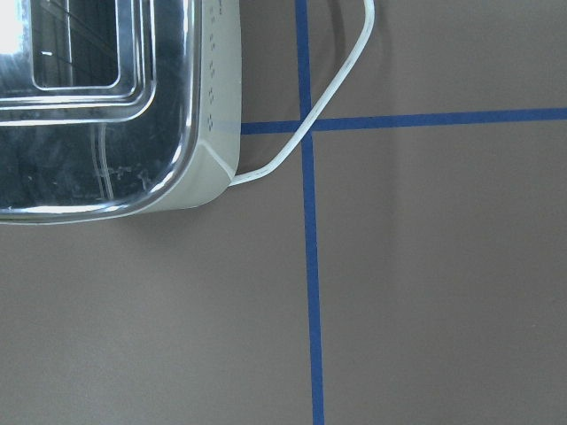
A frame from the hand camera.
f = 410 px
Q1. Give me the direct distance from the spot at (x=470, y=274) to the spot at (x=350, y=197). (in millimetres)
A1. 124

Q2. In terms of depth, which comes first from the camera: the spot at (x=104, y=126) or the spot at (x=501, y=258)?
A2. spot at (x=104, y=126)

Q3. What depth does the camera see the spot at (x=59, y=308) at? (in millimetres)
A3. 362

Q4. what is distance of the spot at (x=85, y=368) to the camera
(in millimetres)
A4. 365

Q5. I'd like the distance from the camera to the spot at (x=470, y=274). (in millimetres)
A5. 355

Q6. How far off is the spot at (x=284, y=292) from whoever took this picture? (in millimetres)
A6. 359

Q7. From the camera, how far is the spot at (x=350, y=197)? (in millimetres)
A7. 353

